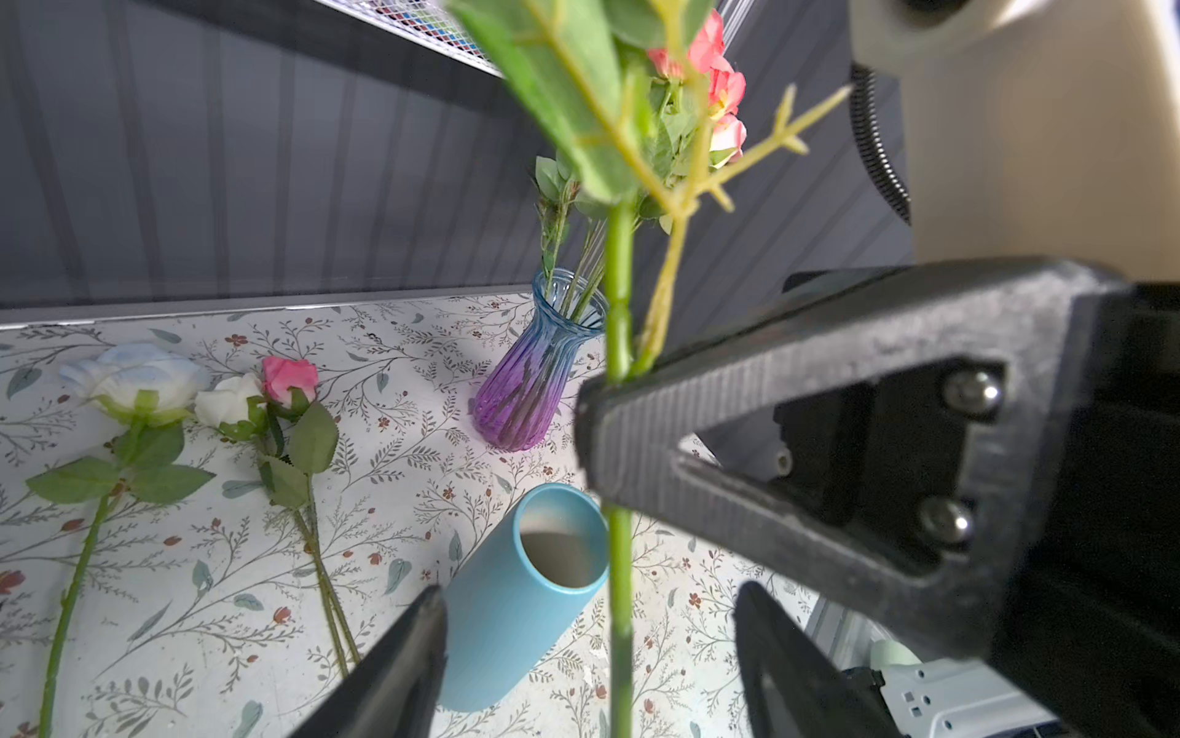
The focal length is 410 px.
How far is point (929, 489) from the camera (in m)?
0.073
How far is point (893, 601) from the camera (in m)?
0.071
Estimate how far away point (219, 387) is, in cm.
39.3
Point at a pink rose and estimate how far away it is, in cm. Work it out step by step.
Position in the image: (289, 375)
Edges: (290, 360), (290, 408)
Size in the image = 408 - 360 = 48 px
True size: about 4.8 cm
Distance from the camera = focal length * true size / size in the image = 410 * 4.8 / 48 = 41.0 cm
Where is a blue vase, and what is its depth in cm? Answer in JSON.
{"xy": [530, 577], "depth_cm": 24.1}
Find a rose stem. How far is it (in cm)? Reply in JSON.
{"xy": [616, 372], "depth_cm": 7.3}
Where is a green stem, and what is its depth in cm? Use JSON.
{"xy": [104, 500], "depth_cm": 32.0}
